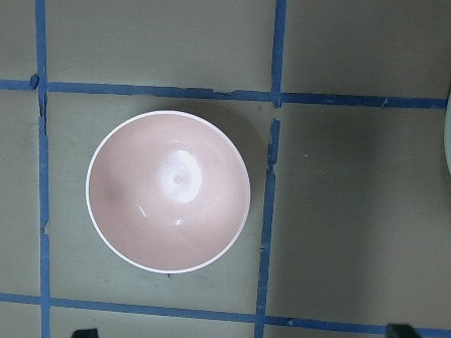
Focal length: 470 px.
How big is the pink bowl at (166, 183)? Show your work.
Actual size ≈ 14.8 cm
Edges: (87, 192), (249, 192)
Apparent size = 249 - 87 = 162 px
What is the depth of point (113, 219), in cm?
44.9
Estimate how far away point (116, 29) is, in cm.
46.4
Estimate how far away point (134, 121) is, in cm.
41.2
